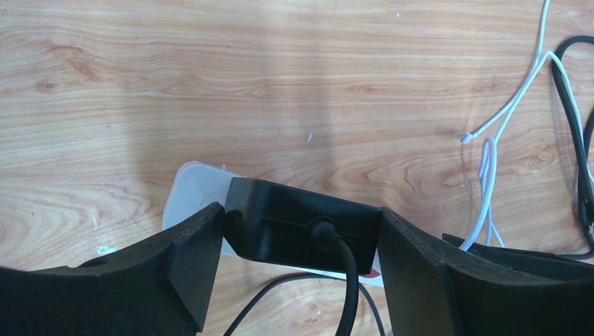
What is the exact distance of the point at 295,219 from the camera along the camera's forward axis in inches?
4.77

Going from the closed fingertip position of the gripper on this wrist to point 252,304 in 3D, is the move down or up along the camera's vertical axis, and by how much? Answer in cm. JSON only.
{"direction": "down", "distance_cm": 7.5}

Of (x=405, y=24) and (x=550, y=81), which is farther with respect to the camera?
(x=550, y=81)

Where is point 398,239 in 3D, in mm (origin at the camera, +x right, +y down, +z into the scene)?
(36, 25, 112)

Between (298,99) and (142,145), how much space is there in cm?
10.5

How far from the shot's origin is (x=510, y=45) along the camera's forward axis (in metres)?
0.29

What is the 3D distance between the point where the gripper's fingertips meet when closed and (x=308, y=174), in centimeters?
7.4

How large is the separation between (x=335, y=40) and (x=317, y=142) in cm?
7.5

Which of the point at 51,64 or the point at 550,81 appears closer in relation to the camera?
the point at 51,64

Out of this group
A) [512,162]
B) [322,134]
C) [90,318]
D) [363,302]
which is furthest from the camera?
[512,162]

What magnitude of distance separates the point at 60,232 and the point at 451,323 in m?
0.19

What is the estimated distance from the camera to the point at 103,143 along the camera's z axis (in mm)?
170

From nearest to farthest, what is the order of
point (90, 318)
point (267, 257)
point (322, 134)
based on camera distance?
point (90, 318)
point (267, 257)
point (322, 134)

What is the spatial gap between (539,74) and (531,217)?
6.02 inches

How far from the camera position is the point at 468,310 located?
6.5 cm

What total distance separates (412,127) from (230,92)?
15.2cm

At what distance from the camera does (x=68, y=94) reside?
162 mm

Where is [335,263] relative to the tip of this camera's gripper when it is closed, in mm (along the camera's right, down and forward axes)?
(15, 20, -22)

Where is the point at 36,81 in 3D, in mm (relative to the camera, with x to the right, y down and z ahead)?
(-139, -47, 156)

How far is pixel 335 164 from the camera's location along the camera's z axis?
9.01 inches

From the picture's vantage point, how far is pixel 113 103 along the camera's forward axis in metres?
0.17

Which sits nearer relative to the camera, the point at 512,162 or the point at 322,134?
the point at 322,134

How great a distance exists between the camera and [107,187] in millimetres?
173

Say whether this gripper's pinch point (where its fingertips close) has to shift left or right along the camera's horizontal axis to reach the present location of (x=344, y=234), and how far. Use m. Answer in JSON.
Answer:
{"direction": "right", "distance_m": 0.019}

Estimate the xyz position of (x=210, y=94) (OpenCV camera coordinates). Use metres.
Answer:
(-0.058, -0.049, 0.190)

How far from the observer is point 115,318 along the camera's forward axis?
2.44 inches

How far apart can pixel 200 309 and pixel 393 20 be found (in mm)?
239
